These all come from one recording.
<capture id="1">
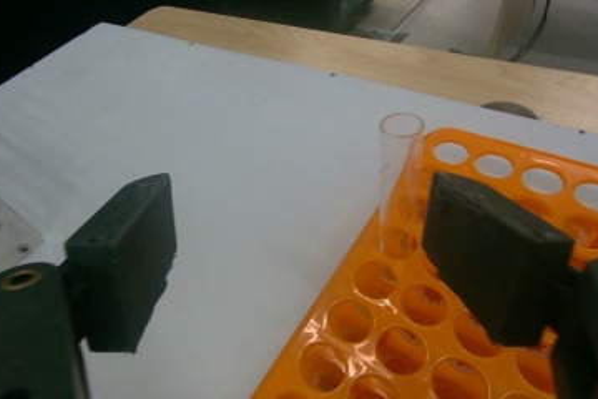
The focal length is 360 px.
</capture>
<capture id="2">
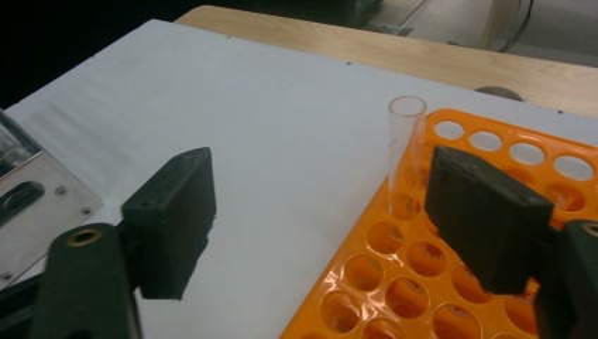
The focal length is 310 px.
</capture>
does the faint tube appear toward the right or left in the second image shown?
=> right
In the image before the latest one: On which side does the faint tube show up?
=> right
